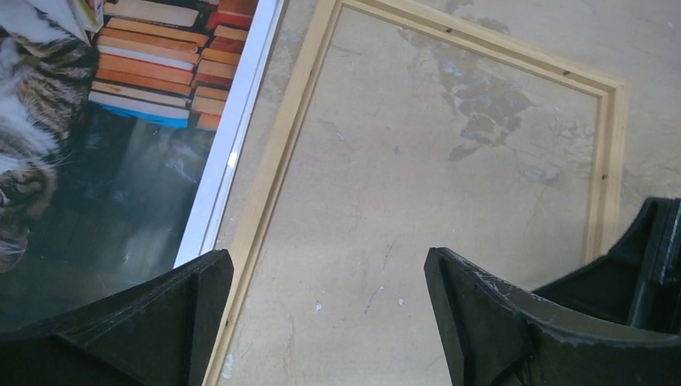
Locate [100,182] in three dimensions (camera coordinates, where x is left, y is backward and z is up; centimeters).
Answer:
(19.4, -28.7, 0.8)

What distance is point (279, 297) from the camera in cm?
29.0

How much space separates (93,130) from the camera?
29.5 cm

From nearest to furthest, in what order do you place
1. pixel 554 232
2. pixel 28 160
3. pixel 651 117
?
pixel 28 160
pixel 554 232
pixel 651 117

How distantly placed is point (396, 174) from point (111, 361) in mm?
276

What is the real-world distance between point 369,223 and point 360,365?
117 millimetres

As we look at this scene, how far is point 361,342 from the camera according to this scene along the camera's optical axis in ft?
0.954

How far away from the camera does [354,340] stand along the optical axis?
291 mm

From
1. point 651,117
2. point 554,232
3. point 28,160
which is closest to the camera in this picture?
point 28,160

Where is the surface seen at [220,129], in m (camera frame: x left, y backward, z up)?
(0.105, -0.309, 0.055)

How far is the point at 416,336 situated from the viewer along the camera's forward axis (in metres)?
0.298

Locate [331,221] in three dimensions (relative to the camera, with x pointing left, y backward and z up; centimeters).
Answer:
(0.7, -30.9, -2.5)

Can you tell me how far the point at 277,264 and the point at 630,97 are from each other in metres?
0.420

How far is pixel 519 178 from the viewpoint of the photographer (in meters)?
0.343

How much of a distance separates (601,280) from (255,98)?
30.0 cm

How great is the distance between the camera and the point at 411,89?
1.137 ft

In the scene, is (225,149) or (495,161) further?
(495,161)

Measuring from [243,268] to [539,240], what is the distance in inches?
10.79

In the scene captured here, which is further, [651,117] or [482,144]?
[651,117]

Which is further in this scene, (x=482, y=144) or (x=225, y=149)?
(x=482, y=144)

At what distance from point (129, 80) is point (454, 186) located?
306mm

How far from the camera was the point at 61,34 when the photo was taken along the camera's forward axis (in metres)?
0.308

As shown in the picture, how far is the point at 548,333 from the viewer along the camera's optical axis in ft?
0.212
